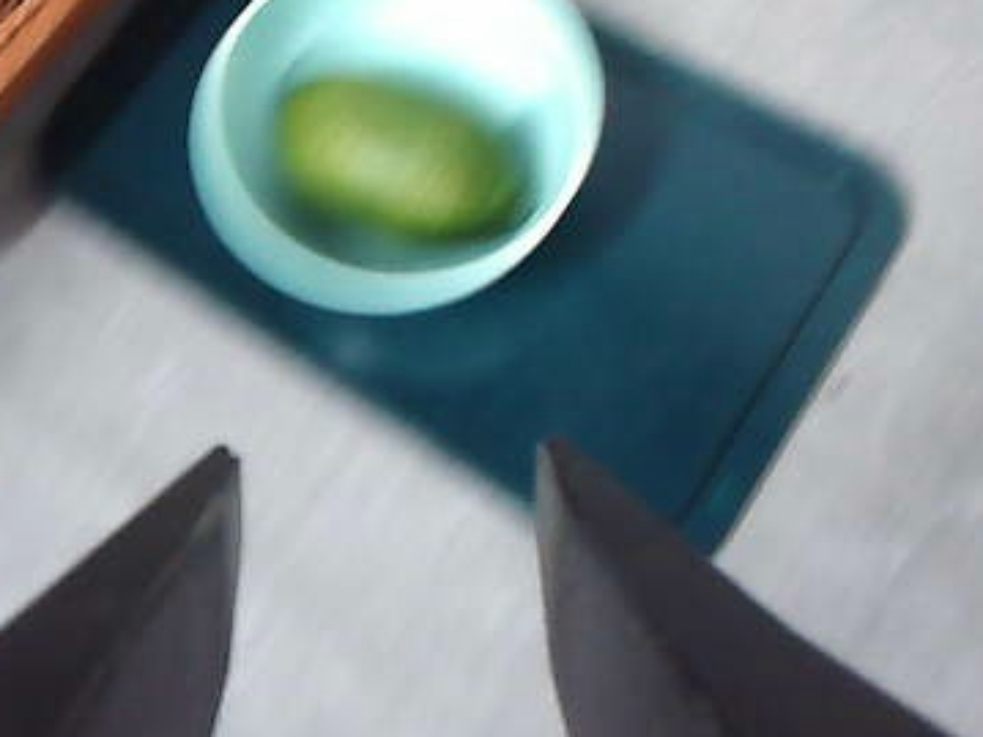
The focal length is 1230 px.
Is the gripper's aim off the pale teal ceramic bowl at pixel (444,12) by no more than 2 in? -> yes
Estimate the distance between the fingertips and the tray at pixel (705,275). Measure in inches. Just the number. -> 11.6
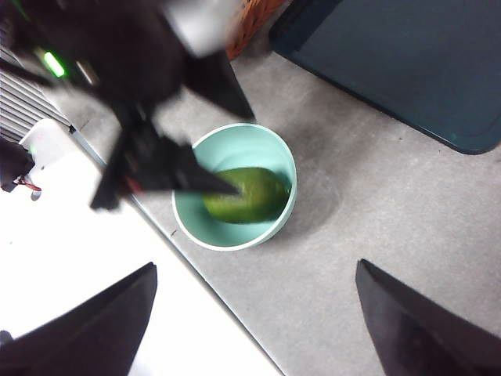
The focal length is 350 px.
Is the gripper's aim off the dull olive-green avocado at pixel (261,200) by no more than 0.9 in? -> no
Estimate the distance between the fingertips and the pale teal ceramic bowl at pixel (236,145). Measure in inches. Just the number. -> 9.5
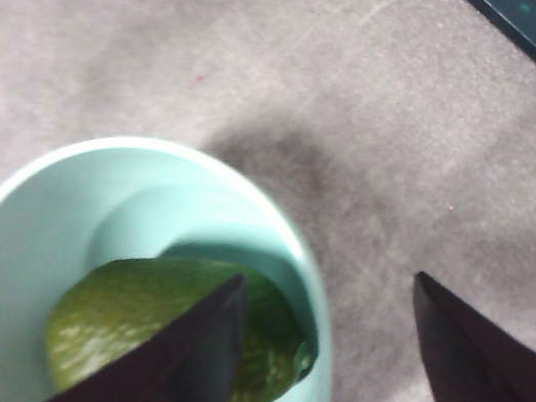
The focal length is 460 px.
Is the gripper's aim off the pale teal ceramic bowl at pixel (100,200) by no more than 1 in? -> no
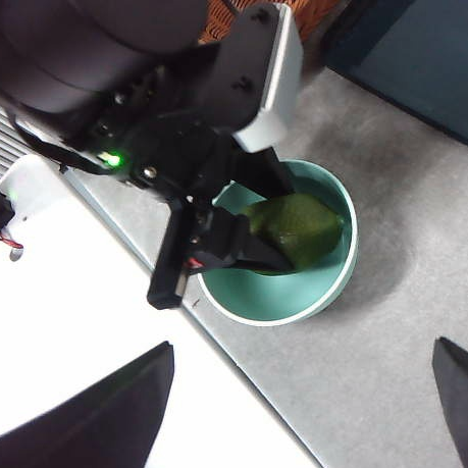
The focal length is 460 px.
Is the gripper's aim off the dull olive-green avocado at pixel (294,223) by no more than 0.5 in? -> no
